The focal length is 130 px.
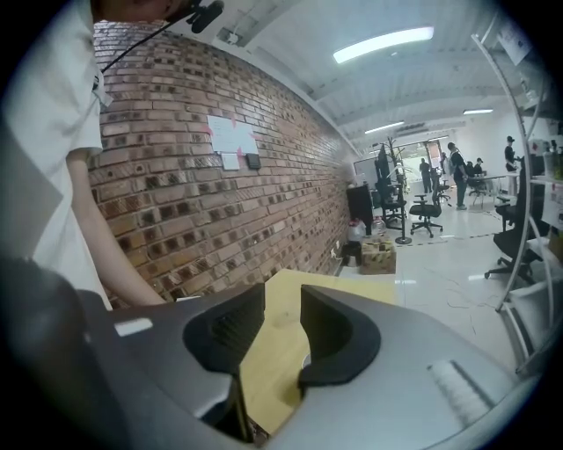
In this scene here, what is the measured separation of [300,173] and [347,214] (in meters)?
1.552

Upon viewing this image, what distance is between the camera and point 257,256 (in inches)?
27.27

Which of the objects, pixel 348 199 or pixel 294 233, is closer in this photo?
pixel 294 233

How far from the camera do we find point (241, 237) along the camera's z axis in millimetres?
631

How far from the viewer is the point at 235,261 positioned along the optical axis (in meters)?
0.592

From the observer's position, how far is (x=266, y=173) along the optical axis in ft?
2.652

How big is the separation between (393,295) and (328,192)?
4.562ft

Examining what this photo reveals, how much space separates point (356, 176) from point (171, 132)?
3.378 m

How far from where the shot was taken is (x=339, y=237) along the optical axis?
5.693 ft

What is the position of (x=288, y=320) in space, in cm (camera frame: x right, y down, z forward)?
(2.3, 37.1, 41.6)

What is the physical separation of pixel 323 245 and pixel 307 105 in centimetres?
189.2

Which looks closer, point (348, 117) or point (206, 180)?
point (206, 180)

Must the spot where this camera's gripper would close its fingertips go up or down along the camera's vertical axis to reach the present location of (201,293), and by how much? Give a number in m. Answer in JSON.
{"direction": "down", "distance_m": 0.252}

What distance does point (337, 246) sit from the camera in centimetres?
164.9

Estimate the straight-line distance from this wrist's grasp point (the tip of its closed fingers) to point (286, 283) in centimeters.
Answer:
61.4

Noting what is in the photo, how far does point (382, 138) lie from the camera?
133.39 inches

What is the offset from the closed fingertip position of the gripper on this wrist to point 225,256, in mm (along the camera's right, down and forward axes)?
(-250, 114, 452)

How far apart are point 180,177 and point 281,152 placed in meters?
0.720

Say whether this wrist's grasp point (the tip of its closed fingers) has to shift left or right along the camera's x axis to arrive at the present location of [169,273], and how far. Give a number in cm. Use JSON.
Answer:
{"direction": "left", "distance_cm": 40.3}

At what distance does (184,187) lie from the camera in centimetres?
44.6

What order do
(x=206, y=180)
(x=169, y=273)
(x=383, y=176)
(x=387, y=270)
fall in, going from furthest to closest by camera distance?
(x=383, y=176), (x=387, y=270), (x=206, y=180), (x=169, y=273)

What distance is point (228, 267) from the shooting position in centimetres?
55.9

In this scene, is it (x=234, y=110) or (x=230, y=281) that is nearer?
(x=230, y=281)

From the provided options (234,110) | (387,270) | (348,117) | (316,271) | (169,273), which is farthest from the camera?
(348,117)

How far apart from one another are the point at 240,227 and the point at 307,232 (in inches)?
25.05

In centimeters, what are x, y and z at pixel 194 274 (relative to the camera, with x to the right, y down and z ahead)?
(-34.6, 21.9, 44.5)

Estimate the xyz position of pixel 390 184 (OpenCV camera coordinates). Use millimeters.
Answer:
(1741, -568, 1774)
